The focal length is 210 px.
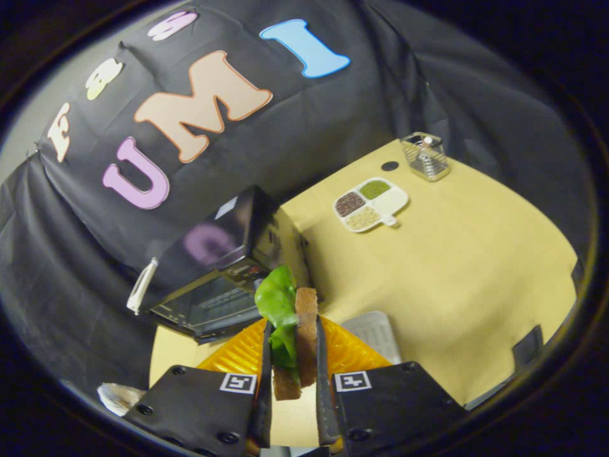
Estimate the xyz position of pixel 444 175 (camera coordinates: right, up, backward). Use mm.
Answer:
(316, 140, -378)

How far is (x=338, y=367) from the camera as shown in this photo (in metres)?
0.073

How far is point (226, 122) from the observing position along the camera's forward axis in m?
0.502

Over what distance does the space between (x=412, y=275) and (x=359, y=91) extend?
0.584 meters

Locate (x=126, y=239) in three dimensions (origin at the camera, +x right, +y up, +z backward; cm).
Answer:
(-80.5, -4.7, -68.7)

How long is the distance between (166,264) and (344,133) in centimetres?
62.1

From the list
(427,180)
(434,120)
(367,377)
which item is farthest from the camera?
(434,120)

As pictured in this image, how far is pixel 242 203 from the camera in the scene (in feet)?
1.114

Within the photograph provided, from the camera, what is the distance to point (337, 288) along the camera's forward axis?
34.7 centimetres

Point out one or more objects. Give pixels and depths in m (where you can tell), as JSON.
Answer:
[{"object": "glass panel", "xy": [207, 308]}, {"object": "wire mesh holder", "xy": [424, 155]}, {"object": "ribbed orange plate", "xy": [240, 352], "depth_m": 0.084}, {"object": "tan tabletop", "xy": [455, 266], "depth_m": 0.258}]

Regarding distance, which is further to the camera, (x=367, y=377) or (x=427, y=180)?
(x=427, y=180)

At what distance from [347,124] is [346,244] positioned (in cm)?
42.7

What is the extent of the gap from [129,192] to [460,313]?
1018 millimetres

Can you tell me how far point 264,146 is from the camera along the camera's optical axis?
57.5 centimetres

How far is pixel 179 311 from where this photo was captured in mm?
356

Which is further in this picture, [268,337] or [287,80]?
[287,80]

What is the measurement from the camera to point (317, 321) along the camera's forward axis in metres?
0.118

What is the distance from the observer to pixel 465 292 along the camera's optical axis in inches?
8.76
